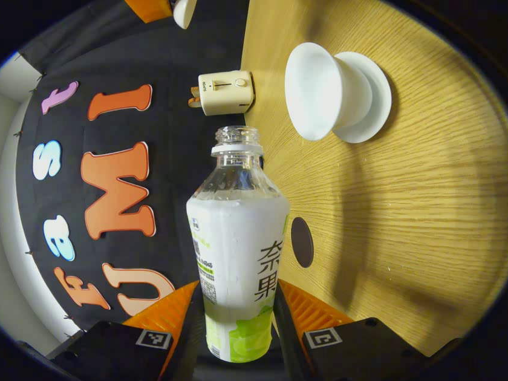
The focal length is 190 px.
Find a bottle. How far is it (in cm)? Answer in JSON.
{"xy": [237, 205], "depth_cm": 8.4}
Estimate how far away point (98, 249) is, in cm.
62.7
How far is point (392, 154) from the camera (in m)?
0.109
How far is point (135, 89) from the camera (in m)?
0.593
